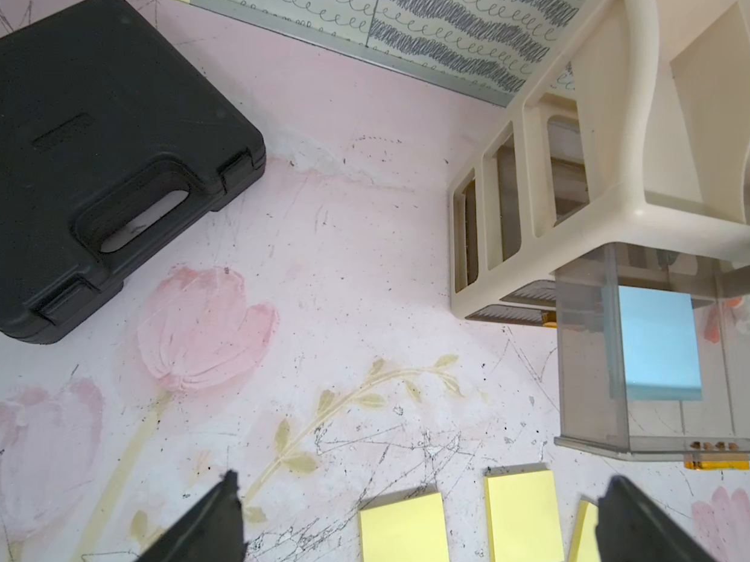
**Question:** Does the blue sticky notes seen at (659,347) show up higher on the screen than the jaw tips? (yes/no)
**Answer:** Yes.

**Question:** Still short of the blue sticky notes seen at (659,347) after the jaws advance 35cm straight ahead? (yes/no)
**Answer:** No.

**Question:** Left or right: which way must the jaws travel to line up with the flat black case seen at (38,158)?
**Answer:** Left.

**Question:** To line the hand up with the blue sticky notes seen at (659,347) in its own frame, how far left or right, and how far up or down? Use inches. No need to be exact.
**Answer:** Right: 7in; down: 4in.

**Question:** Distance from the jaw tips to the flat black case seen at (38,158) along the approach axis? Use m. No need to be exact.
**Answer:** 0.24m.

